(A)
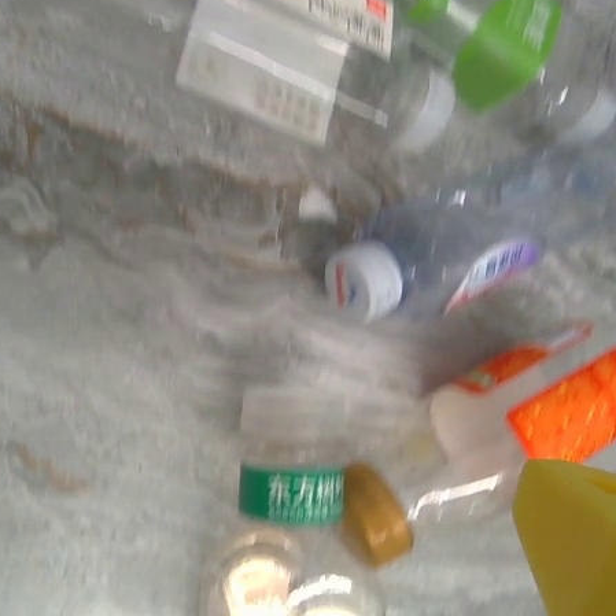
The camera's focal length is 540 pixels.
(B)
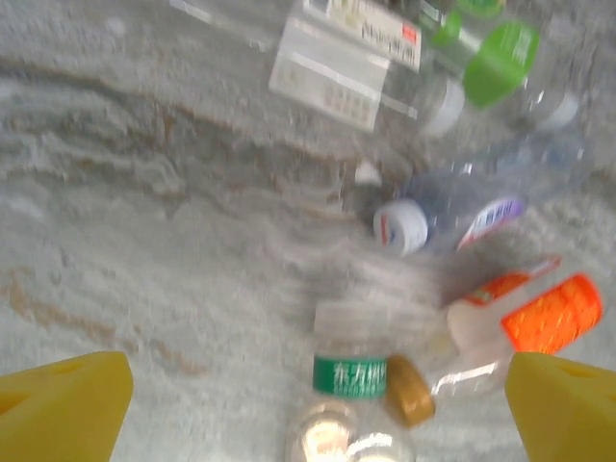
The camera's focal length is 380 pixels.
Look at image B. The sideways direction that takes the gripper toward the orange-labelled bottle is right.
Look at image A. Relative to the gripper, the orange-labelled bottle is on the right.
